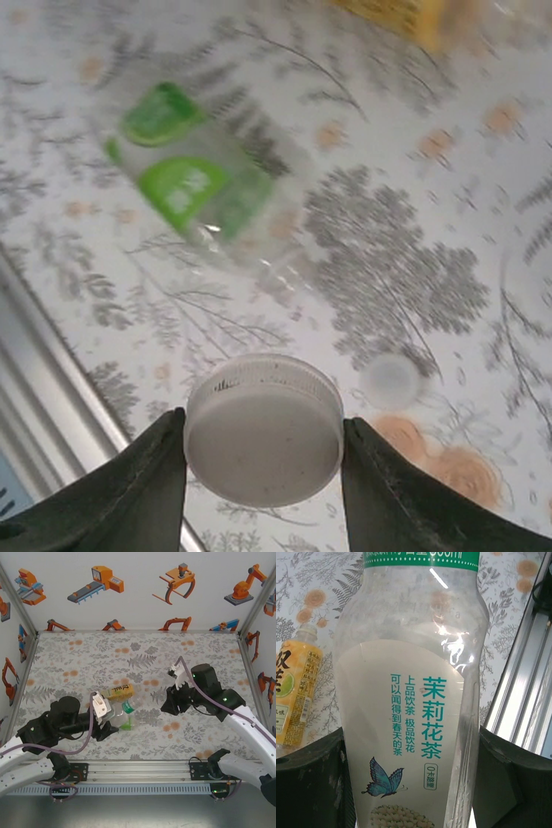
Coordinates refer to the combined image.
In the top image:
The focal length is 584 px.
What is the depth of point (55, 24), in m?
0.407
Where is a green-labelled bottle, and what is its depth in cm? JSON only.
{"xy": [196, 177], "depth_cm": 30.7}
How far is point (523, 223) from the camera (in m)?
0.306
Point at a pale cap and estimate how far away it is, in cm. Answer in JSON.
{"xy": [265, 437], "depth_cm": 13.3}
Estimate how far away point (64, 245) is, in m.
0.403
